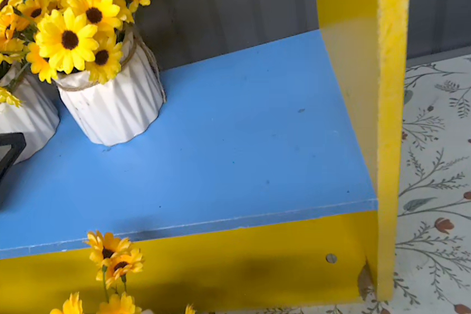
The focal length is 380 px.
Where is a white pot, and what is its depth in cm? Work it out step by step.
Position in the image: (114, 109)
Edges: (77, 121), (156, 67)
Apparent size = √((156 - 77)² + (121 - 67)²) = 96 px
Physical size ≈ 8.9 cm
Distance = focal length × physical size / apparent size = 380 × 8.9 / 96 = 35.2 cm
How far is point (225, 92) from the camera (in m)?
0.38
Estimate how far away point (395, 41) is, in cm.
15.2
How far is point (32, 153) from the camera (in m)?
0.41
